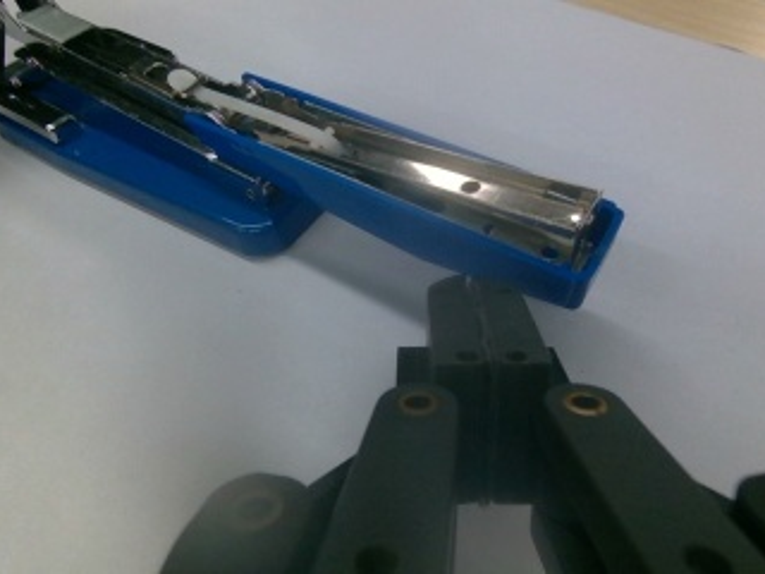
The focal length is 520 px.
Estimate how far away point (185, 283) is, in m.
0.146
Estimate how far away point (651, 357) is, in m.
0.130
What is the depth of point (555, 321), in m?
0.136
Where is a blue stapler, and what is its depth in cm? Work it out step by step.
Position in the image: (242, 156)
Edge pixels: (250, 255), (306, 94)
Apparent size = sqrt((306 - 250)^2 + (255 - 94)^2) = 170 px
True size: about 4.7 cm
Distance = focal length * true size / apparent size = 520 * 4.7 / 170 = 14.4 cm
